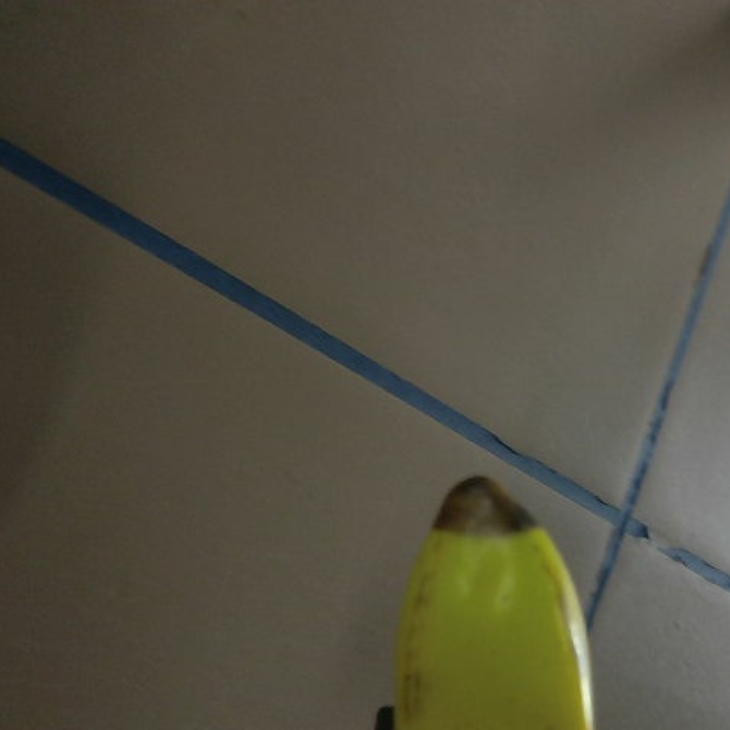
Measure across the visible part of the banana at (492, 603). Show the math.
True size ≈ 4.5 cm
Endpoints: (403, 603), (578, 603)
Size in pixels = 578 - 403 = 175 px
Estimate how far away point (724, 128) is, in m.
0.42
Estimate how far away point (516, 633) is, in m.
0.16
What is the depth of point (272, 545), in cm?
30.1
